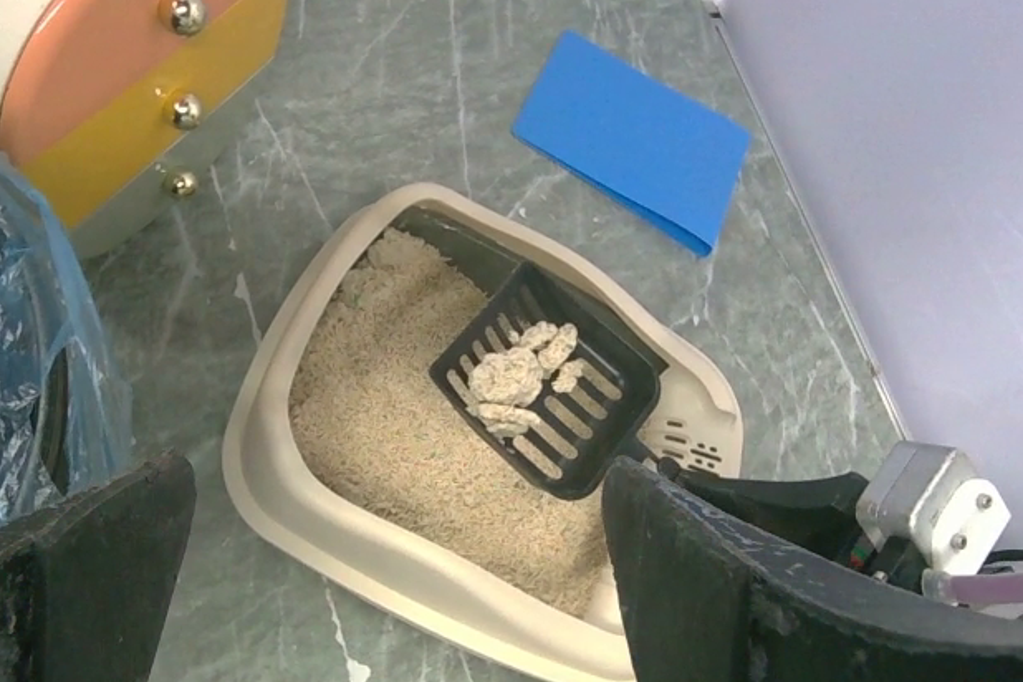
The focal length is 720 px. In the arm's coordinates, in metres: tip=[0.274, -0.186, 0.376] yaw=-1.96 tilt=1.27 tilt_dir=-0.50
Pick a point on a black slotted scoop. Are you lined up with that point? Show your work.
Black slotted scoop: at (560, 456)
Going straight down, the gripper lands at: (231, 585)
Gap right in the picture ~ 0.166 m
Gap up in the picture ~ 0.069 m
Picture right, in the arm's axes = (cos(yaw), sin(yaw)) = (cos(-1.96), sin(-1.96)) = (-0.379, -0.925)
Picture up, in the arm's axes = (-sin(yaw), cos(yaw)) = (0.925, -0.379)
Move = gap right * picture right + gap up * picture up = 0.166 * (-0.379, -0.925) + 0.069 * (0.925, -0.379) = (0.001, -0.180) m
Target = tip + move = (0.274, -0.186) + (0.001, -0.180) = (0.275, -0.366) m
Distance to move = sqrt(0.001**2 + (-0.180)**2) = 0.180 m
Lined up (within 0.02 m)? 0.180 >= 0.02, so no
